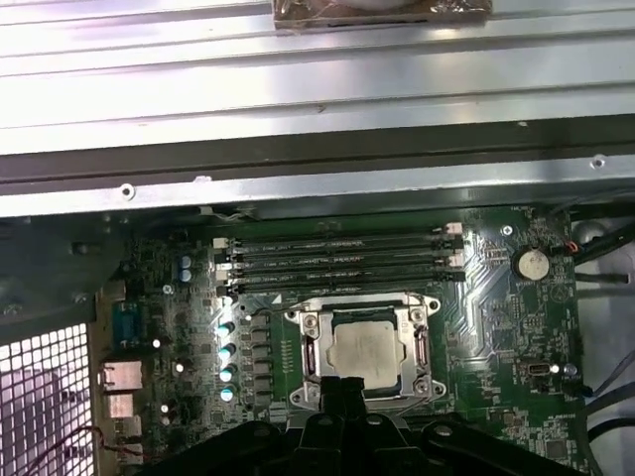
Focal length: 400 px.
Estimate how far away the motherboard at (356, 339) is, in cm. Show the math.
Actual span ~ 30.3 cm
Endpoints: (109, 342), (578, 338)
Span in pixels = sqrt((578 - 109)**2 + (342 - 338)**2) = 469 px
Depth = focal length * actual span / span in pixels = 400 * 30.3 / 469 = 25.8 cm
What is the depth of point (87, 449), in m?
0.220
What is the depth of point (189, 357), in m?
0.262
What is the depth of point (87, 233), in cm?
18.6
